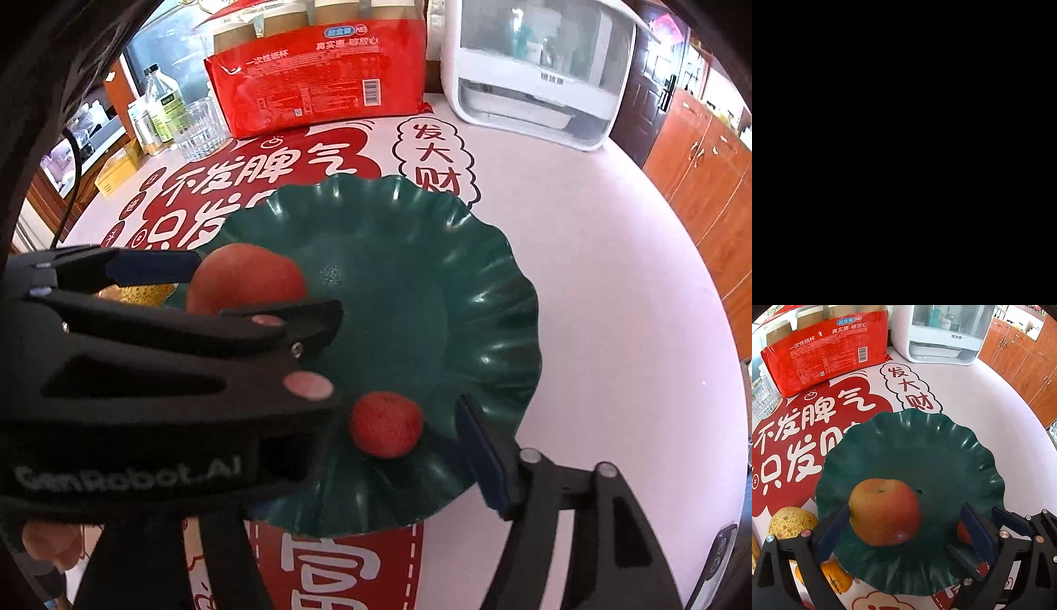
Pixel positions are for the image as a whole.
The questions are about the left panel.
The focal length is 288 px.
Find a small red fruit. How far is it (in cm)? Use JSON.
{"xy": [386, 424], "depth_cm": 11.7}
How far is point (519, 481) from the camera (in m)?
0.07
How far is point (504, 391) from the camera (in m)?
0.13
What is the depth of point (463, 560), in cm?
10.9
